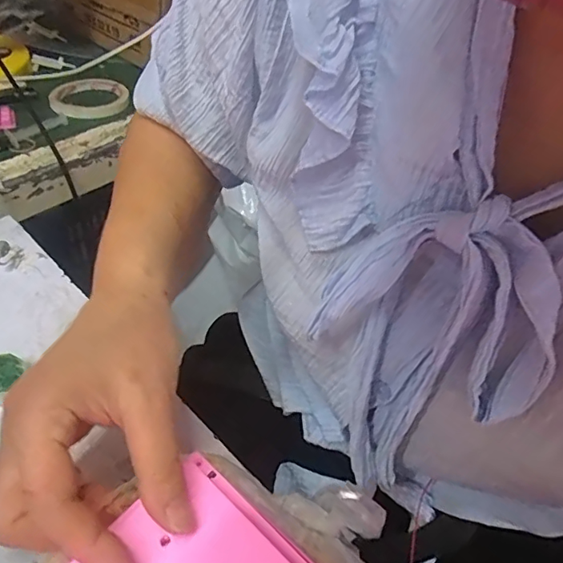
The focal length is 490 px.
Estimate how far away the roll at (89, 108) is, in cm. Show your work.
Edges: (48, 98), (129, 98)
Actual size ≈ 10.5 cm
Apparent size = 129 - 48 = 81 px
Depth = focal length * actual size / apparent size = 490 * 10.5 / 81 = 63.5 cm
